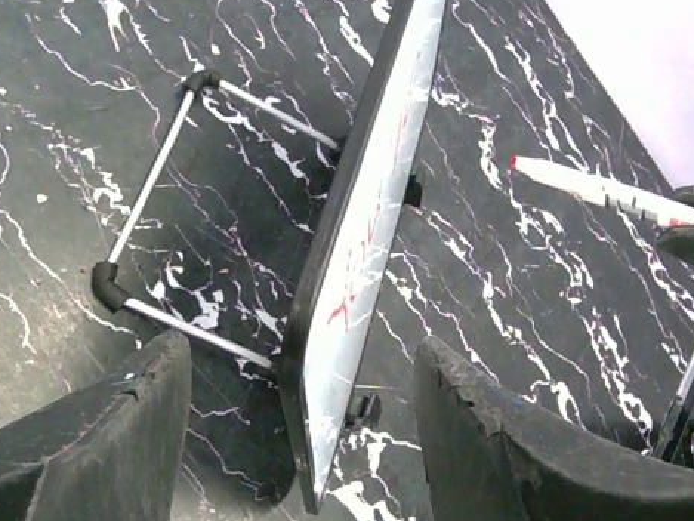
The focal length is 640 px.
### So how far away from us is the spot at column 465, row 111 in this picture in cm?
Close to 53.5 centimeters.

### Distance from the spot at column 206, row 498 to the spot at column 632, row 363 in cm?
It's about 39.9 centimeters.

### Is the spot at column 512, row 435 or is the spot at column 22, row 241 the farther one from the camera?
The spot at column 22, row 241 lies farther out.

